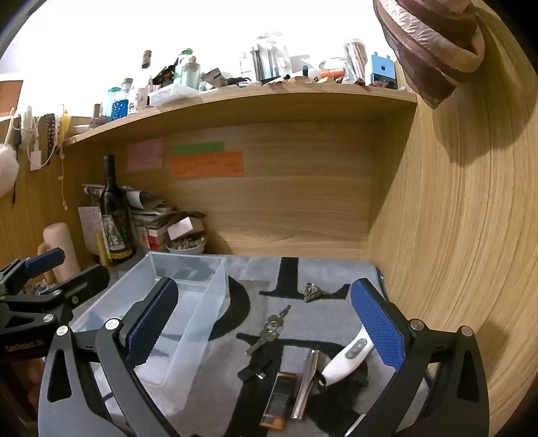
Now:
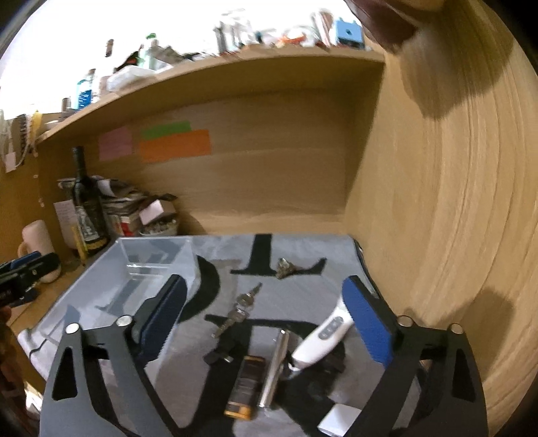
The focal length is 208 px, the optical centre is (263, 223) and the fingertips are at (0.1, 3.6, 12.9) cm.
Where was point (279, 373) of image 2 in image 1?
[310, 388]
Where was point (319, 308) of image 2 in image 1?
[345, 330]
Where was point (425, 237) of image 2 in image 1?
[444, 268]
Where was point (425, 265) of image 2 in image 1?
[443, 292]
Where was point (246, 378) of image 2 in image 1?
[280, 392]
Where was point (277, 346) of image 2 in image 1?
[308, 364]
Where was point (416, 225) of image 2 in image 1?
[437, 257]
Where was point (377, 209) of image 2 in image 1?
[401, 239]
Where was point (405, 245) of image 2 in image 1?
[426, 275]
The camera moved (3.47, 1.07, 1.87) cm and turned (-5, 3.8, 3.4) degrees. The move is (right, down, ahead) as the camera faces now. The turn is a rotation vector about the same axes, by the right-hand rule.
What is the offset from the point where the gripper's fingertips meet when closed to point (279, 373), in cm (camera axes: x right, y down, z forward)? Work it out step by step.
Same point in image 1: (310, 388)
Lens distortion: too large to triangulate
Depth ≈ 17.7 cm
Right of the camera ≈ 1.8 cm
Down from the camera ≈ 15.9 cm
Offset = (right, down, depth) - fingertips = (1.8, 15.9, 17.7) - (0.1, 3.6, 12.9) = (1.7, 12.3, 4.8) cm
Would the fingertips close on that exact spot? no
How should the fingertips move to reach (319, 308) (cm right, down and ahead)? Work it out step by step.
Same point in image 1: (345, 330)
Lens distortion: too large to triangulate
Depth ≈ 27.0 cm
Right of the camera ≈ 8.0 cm
Down from the camera ≈ 12.1 cm
Offset = (right, down, depth) - fingertips = (8.0, 12.1, 27.0) - (0.1, 3.6, 12.9) = (7.9, 8.5, 14.1) cm
Would the fingertips close on that exact spot? no
